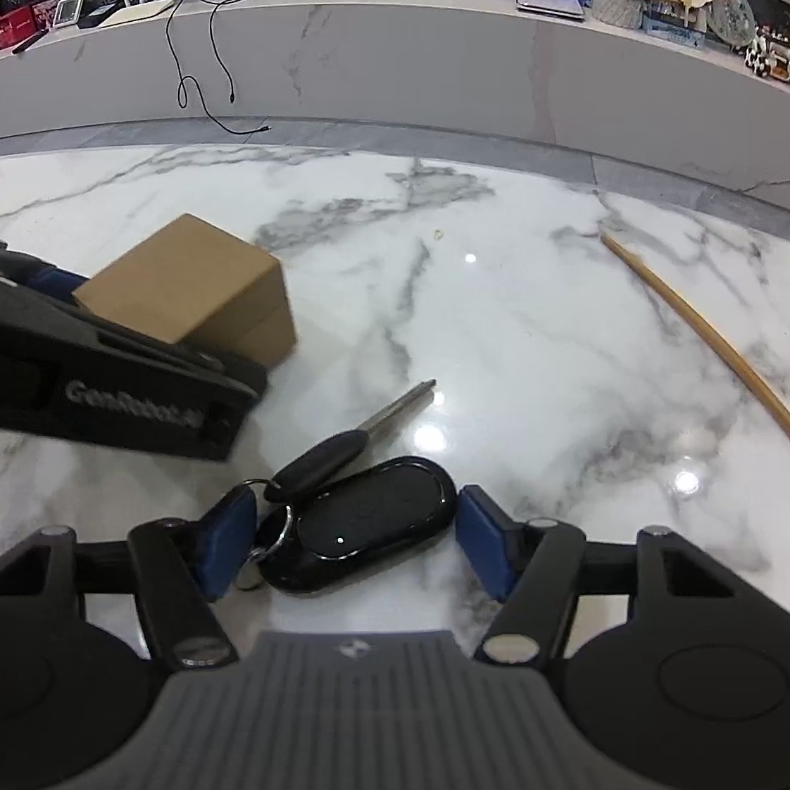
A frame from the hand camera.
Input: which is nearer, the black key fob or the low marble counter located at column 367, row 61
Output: black key fob
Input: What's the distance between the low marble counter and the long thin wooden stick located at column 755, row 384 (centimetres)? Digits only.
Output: 109.8
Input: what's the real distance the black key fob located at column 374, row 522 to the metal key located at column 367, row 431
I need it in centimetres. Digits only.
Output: 4.0
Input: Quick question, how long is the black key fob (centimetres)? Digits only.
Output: 6.3
